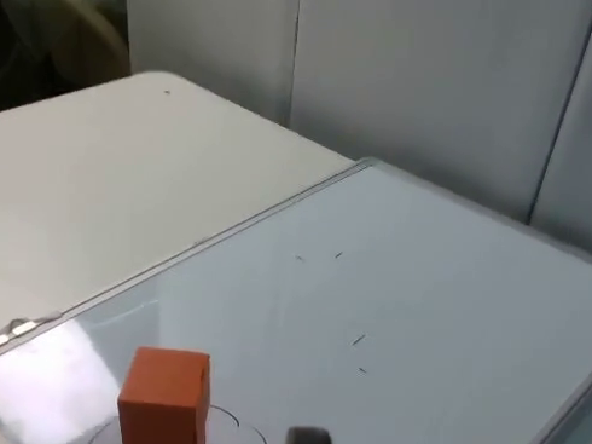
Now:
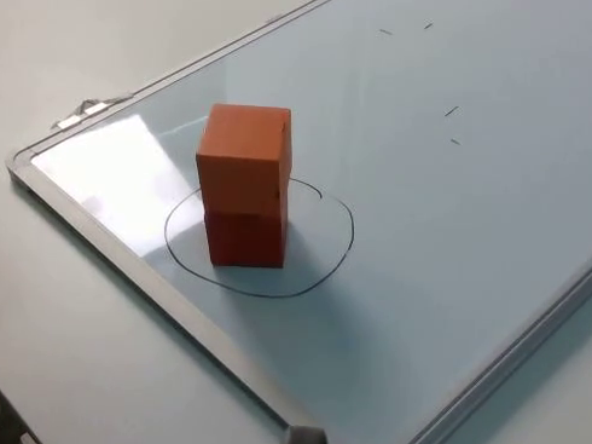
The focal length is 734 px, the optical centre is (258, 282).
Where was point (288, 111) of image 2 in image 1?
[207, 357]
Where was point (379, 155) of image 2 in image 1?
[296, 381]
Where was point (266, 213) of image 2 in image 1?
out of view
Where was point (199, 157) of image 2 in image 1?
[120, 402]
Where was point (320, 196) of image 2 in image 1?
[237, 424]
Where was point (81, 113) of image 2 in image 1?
[9, 332]
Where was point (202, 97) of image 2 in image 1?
[130, 317]
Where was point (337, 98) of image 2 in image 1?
[257, 322]
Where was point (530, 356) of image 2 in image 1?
out of view
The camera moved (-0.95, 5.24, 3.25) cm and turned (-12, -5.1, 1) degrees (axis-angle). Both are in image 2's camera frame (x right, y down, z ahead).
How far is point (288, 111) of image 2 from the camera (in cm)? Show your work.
In image 1: (207, 357)
Lens distortion: small
Without the rotation = (207, 357) rotated by (12, 5.1, -1) degrees = (273, 203)
Disparity in y = 203 - 111 = 92 px
Pixels from centre = 203 - 282 = -79 px
Depth = (focal length * move down - pixels from centre * move ahead) / disparity = (734 * 5.24 - (-79) * 3.25) / 92 = (3846.16 - (-256.75)) / 92 = 4102.91 / 92 = 44.6 cm
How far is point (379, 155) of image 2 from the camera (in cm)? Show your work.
In image 1: (296, 381)
Lens distortion: small
Without the rotation = (296, 381) rotated by (12, 5.1, -1) degrees = (362, 225)
Disparity in y = 225 - 155 = 70 px
Pixels from centre = 225 - 282 = -57 px
Depth = (focal length * move down - pixels from centre * move ahead) / disparity = (734 * 5.24 - (-57) * 3.25) / 70 = (3846.16 - (-185.25)) / 70 = 4031.41 / 70 = 57.6 cm
